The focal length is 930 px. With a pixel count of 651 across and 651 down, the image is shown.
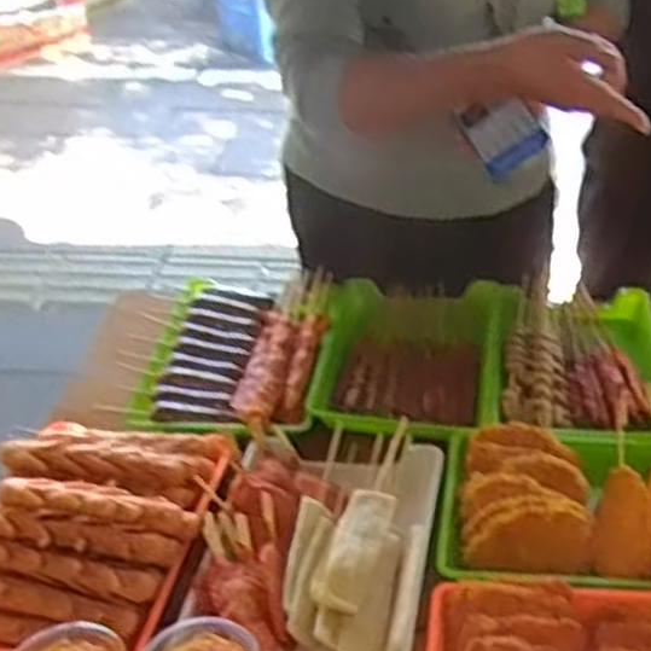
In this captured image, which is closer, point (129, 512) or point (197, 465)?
point (129, 512)

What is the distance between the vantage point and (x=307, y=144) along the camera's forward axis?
1215 millimetres

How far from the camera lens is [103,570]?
2.793 feet

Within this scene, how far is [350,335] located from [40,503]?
45.1cm

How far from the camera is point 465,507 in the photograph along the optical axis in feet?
3.018

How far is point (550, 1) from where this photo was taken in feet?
3.734

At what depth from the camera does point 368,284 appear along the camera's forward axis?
1297mm

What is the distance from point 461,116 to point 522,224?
212 millimetres

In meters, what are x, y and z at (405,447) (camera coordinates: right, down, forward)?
(0.087, 0.132, 0.998)

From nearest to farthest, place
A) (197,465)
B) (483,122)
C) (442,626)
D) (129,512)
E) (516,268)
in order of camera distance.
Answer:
(442,626) → (129,512) → (197,465) → (483,122) → (516,268)

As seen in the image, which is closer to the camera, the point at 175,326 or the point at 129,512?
the point at 129,512

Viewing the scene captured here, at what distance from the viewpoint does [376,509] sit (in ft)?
2.963

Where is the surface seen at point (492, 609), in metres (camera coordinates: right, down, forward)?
(0.147, 0.252, 0.796)

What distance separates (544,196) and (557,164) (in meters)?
0.312

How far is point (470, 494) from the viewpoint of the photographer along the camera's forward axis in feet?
3.046

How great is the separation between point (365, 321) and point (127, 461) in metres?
0.388

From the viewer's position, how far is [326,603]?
0.829 metres

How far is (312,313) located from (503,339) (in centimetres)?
24.7

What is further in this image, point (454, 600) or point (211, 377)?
point (211, 377)

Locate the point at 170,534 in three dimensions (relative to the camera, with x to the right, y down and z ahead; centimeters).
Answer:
(-14.1, 19.6, 88.3)

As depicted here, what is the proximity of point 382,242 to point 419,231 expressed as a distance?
5.3 centimetres

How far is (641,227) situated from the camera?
1329 mm

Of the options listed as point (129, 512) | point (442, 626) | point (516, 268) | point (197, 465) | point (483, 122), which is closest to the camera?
point (442, 626)
